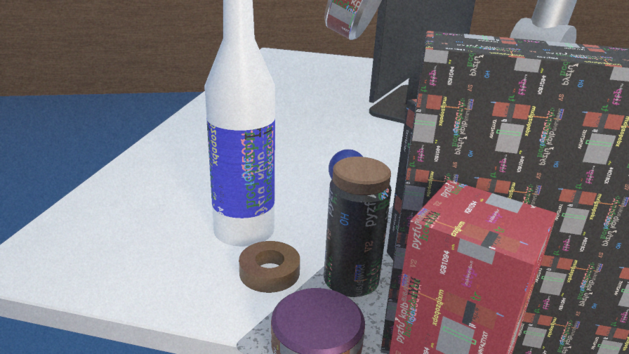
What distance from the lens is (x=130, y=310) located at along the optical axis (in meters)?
0.497

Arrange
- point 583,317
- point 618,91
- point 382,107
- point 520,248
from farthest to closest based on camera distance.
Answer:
point 382,107 → point 583,317 → point 618,91 → point 520,248

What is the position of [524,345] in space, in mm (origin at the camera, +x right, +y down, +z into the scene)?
(177, 142, 423)

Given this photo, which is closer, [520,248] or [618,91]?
[520,248]

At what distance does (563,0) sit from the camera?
810 millimetres

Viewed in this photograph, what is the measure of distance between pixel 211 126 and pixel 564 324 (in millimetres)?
382

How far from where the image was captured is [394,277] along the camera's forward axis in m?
0.419

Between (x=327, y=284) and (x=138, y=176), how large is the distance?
1.185ft

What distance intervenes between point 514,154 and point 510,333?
12.2 cm

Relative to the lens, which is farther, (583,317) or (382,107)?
(382,107)

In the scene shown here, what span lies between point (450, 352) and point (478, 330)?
3.1 centimetres

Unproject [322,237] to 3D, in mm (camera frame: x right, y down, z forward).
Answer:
(10, 75, 623)

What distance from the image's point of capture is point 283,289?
1.746ft

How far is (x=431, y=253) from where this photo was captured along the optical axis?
0.313 metres

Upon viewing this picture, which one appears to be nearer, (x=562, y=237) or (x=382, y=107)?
(x=562, y=237)

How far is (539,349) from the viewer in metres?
0.422

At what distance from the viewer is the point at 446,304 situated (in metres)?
0.321

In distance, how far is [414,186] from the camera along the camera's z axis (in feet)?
1.238

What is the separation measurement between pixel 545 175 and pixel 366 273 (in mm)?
215

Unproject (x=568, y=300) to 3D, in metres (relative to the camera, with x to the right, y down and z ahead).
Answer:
(0.200, 0.098, 0.394)

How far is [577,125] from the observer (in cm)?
33.2

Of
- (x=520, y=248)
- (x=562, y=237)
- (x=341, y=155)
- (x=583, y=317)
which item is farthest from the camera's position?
(x=341, y=155)

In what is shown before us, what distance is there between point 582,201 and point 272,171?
32.8 cm
